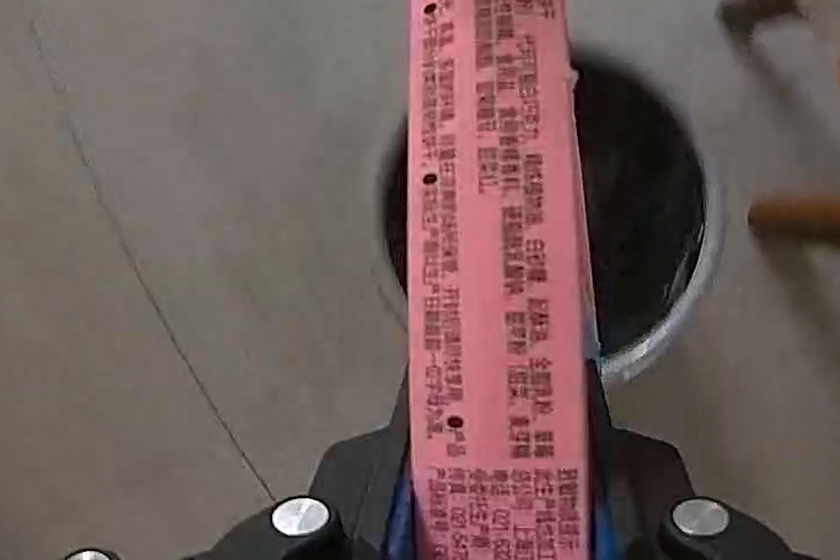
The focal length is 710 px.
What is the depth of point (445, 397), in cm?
9.5
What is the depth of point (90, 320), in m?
0.634
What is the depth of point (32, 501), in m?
0.620
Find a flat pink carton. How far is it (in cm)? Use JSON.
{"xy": [494, 241], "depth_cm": 9.9}
